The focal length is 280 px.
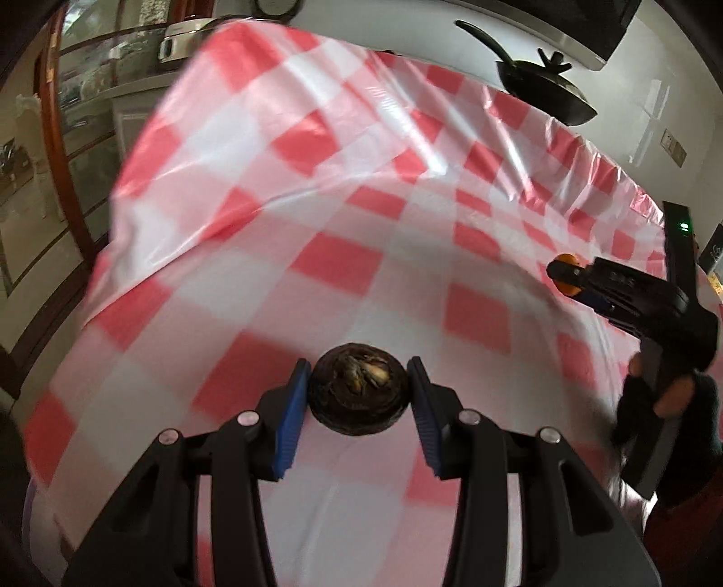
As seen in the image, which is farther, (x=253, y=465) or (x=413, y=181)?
(x=413, y=181)

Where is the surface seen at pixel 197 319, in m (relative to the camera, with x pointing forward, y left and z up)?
(0.147, 0.098, -0.014)

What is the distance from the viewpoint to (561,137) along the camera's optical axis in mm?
302

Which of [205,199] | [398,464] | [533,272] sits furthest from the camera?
[533,272]

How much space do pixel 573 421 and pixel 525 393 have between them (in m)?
0.055

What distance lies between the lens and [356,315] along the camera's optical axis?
0.576ft

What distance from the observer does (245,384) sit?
130 mm

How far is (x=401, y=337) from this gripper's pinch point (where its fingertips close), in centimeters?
4.9

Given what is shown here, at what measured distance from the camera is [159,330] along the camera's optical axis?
0.134 metres

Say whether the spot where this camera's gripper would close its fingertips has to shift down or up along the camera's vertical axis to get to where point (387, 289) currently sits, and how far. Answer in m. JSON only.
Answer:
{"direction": "up", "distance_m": 0.041}

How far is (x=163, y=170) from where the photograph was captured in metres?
0.141

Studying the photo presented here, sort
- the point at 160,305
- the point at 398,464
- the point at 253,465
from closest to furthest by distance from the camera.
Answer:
the point at 253,465
the point at 398,464
the point at 160,305

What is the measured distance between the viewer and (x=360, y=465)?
0.379 ft

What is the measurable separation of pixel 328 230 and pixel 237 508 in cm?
21.4

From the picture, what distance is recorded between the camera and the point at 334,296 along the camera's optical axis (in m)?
0.182

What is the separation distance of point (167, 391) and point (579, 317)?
0.364 m

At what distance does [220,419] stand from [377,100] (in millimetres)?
370

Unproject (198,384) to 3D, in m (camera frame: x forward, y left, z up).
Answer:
(0.123, 0.085, -0.045)

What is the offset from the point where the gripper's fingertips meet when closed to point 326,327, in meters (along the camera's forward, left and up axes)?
(0.034, 0.020, 0.017)

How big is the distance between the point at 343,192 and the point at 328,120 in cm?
8.1

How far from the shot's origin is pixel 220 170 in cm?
17.8

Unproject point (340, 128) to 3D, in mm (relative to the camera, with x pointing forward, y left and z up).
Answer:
(239, 20, 168)

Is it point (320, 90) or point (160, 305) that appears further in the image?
point (320, 90)

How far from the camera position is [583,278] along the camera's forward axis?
0.180 metres

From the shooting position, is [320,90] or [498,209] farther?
[498,209]

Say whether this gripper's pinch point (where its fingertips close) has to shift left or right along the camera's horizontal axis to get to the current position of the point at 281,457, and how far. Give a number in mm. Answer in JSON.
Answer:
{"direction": "left", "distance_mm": 22}

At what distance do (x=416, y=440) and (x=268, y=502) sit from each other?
80mm
